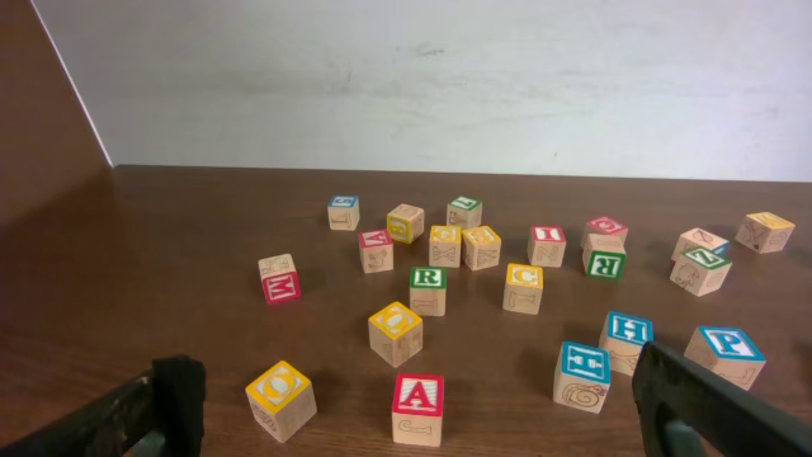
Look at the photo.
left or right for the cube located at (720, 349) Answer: In the photo, the cube located at (720, 349) is found to the right of the gripper.
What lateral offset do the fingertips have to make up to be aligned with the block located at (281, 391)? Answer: With respect to the gripper tips, the lateral displacement of the block located at (281, 391) is 3.0 in to the left.
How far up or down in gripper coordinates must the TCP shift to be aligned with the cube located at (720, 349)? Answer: The gripper's vertical error to the cube located at (720, 349), expressed in its own frame, is 4.9 in down.
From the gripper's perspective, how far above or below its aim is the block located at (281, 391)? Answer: According to the wrist camera, the block located at (281, 391) sits relative to the claw's center line at 5.1 in down.
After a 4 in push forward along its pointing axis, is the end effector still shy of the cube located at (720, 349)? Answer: Yes.
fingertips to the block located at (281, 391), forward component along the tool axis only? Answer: Projected onto the approach axis, the distance from the fingertips to the block located at (281, 391) comes to 4.5 in.
